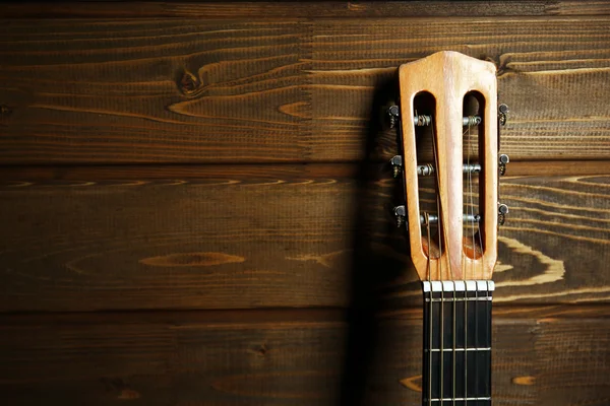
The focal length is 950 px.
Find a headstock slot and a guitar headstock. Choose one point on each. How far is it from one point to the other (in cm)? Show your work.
Headstock slot: at (474, 178), depth ~ 74.3 cm
Guitar headstock: at (450, 165), depth ~ 70.0 cm
Difference in the image plane ~ 2.6 cm
Depth difference = 74.3 - 70.0 = 4.3 cm
Distance = sqrt(difference in the image plane**2 + depth difference**2) = sqrt(2.6**2 + 4.3**2) = 5.0 cm
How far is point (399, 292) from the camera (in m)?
0.768
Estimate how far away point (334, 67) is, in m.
0.740
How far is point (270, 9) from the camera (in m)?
0.737
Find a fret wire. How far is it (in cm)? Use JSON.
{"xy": [461, 298], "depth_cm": 70.1}
